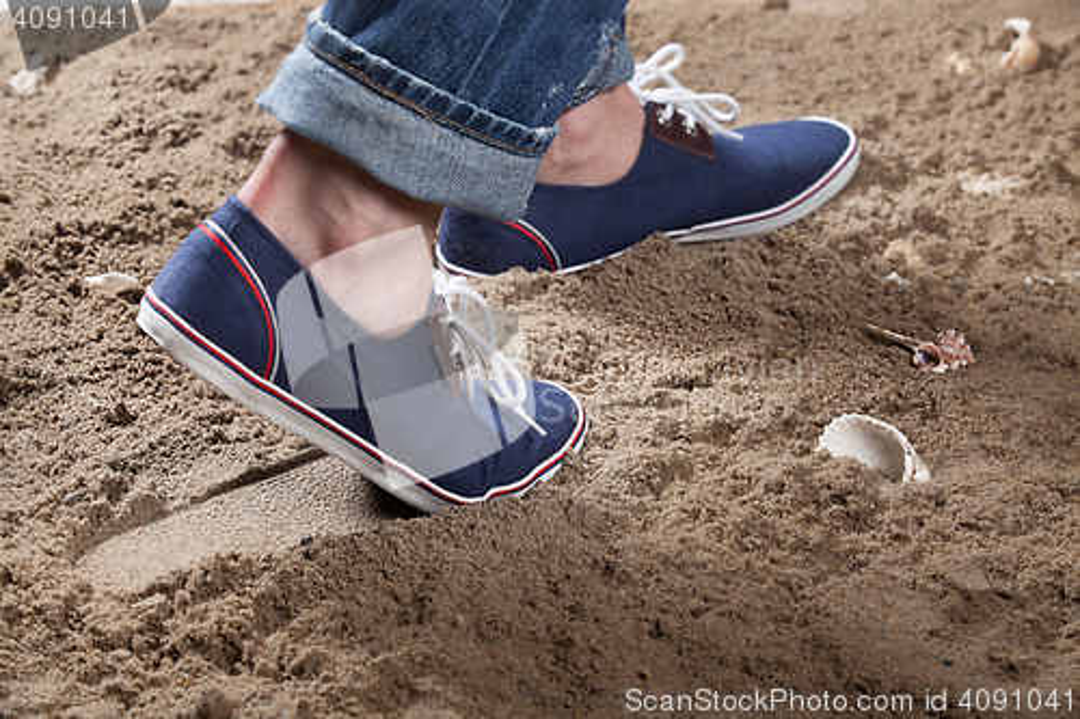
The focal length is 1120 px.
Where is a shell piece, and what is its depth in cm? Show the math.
Pixel: (873, 448)
Edge pixels: (828, 426), (929, 471)
Size in the image = sqrt((929 - 828)^2 + (471 - 426)^2) = 111 px
Real size: about 7.2 cm
Distance from the camera = focal length * real size / size in the image = 1120 * 7.2 / 111 = 72.6 cm
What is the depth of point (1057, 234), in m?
0.910
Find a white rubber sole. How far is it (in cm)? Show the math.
Pixel: (325, 424)
Edge pixels: (139, 324), (523, 493)
Size in the image = sqrt((523 - 139)^2 + (493 - 324)^2) = 420 px
Real size: about 23.0 cm
Distance from the camera = focal length * real size / size in the image = 1120 * 23.0 / 420 = 61.3 cm
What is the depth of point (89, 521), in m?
0.662
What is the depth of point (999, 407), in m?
0.749
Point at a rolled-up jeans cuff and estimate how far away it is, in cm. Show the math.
Pixel: (405, 128)
Edge pixels: (281, 68), (532, 188)
Size in the image = sqrt((532 - 281)^2 + (188 - 68)^2) = 278 px
Real size: about 14.1 cm
Distance from the camera = focal length * real size / size in the image = 1120 * 14.1 / 278 = 56.8 cm
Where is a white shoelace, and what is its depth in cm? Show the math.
Pixel: (480, 348)
Edge pixels: (439, 270), (541, 435)
Size in the image = sqrt((541 - 439)^2 + (435 - 270)^2) = 194 px
Real size: about 11.7 cm
Distance from the camera = focal length * real size / size in the image = 1120 * 11.7 / 194 = 67.5 cm
